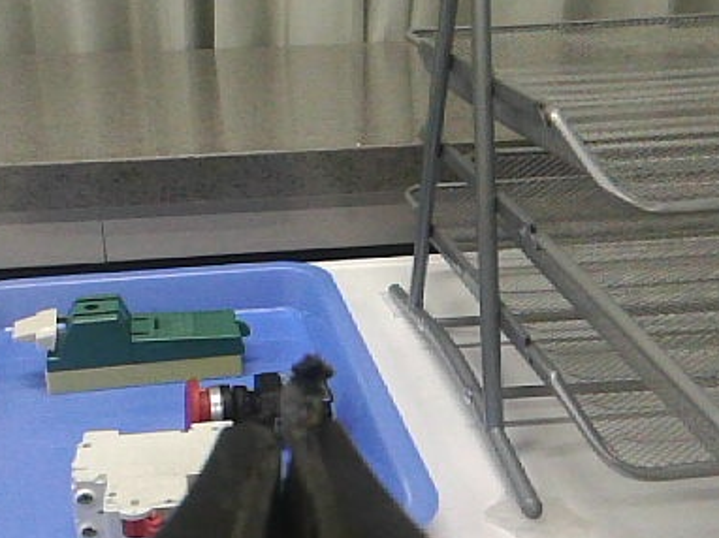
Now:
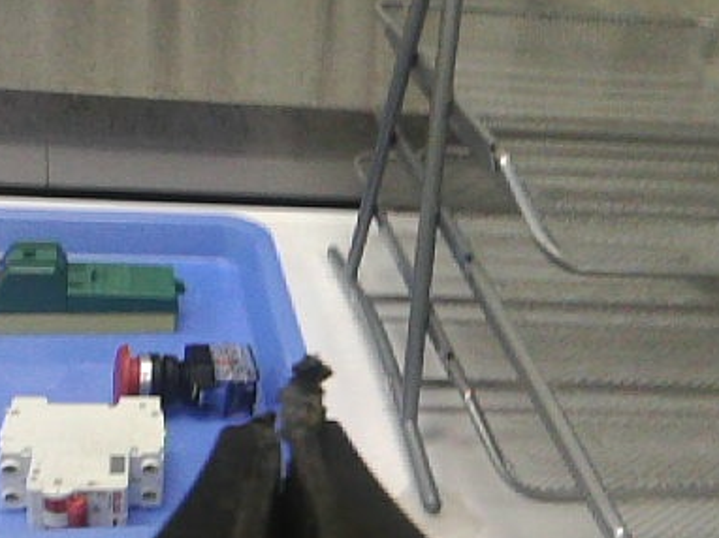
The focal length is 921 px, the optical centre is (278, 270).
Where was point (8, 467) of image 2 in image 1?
[84, 495]
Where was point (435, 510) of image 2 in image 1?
[535, 515]
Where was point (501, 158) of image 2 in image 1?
[552, 114]
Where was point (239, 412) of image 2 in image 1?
hidden
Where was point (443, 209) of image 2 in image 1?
[500, 193]
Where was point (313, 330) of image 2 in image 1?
[385, 359]
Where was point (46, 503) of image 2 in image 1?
[124, 523]
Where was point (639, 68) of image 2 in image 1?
[684, 63]
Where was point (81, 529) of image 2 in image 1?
out of view
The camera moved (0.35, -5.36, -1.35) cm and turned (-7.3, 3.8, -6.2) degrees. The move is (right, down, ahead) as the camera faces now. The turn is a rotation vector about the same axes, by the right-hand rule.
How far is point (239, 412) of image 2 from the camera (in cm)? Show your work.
Same point in image 1: hidden, so can't triangulate
Depth ≈ 52.2 cm
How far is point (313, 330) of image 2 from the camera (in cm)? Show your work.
Same point in image 1: (385, 359)
Lens distortion: small
Corrected for the turn = (385, 359) rotated by (7.3, -3.8, 6.2) degrees = (319, 249)
Disparity in y = 249 - 330 = -81 px
Pixels from centre = 249 - 270 = -21 px
Depth = (focal length × move down - pixels from centre × move ahead) / disparity = (921 × (-5.36) - (-21) × (-1.35)) / (-81) = (-4936.56 - 28.35) / (-81) = -4964.91 / (-81) = 61.3 cm
